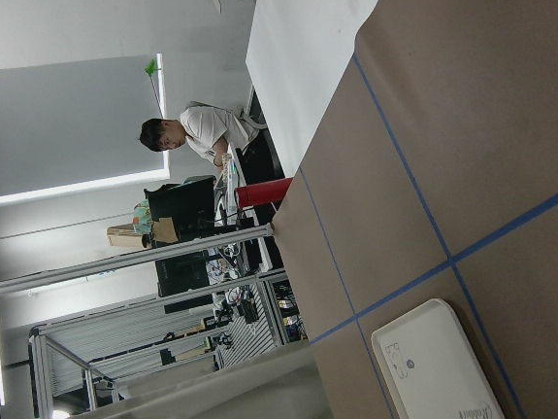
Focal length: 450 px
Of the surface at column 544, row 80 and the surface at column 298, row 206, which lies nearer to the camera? The surface at column 544, row 80
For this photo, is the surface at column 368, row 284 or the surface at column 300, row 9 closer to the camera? The surface at column 368, row 284
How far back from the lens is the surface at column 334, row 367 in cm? Roughly 121.2 cm
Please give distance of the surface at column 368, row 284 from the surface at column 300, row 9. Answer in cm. Roughly 75.3 cm
